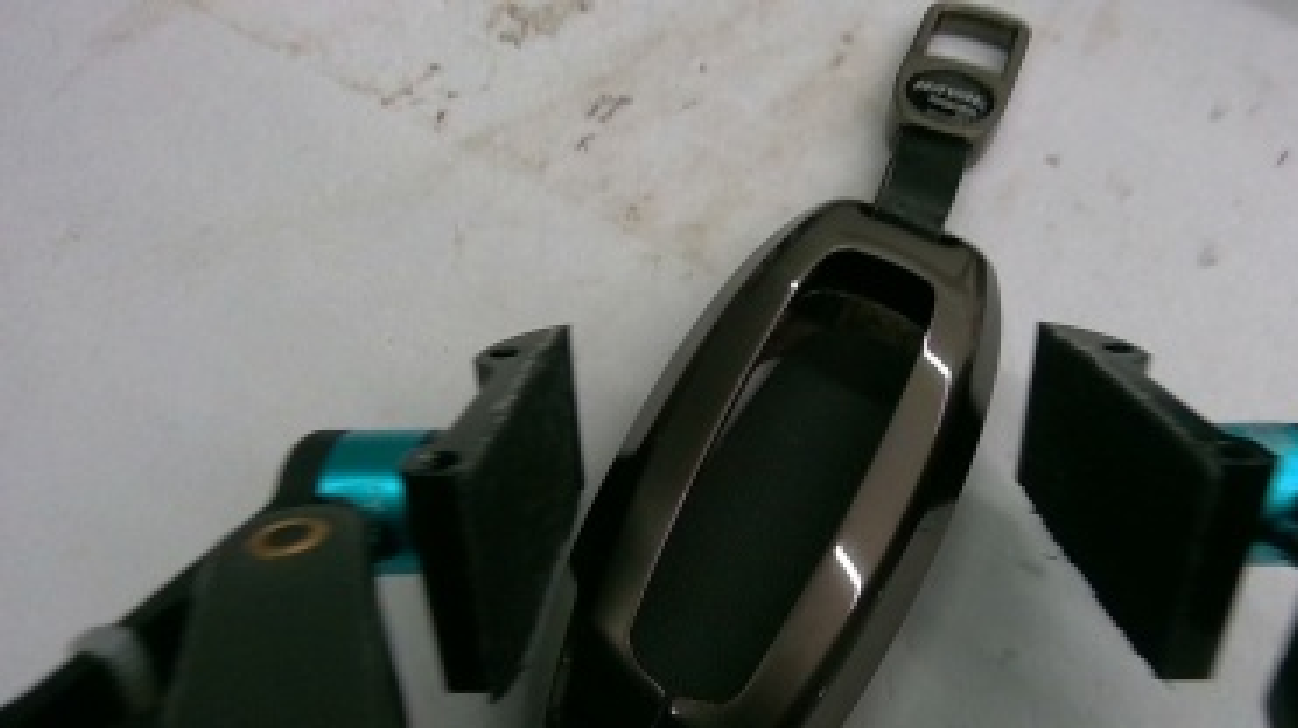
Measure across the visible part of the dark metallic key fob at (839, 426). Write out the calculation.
Real span ~ 4.0 cm
Endpoints: (685, 344), (957, 489)
Span in pixels = sqrt((957 - 685)**2 + (489 - 344)**2) = 308 px
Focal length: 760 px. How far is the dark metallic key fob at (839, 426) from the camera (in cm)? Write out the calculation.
Distance from the camera = focal length * real span / span in pixels = 760 * 4.0 / 308 = 9.9 cm
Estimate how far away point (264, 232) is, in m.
0.126
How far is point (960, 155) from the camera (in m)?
0.129
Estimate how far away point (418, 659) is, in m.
0.096
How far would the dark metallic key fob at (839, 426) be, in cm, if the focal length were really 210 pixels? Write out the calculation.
Distance from the camera = focal length * real span / span in pixels = 210 * 4.0 / 308 = 2.7 cm
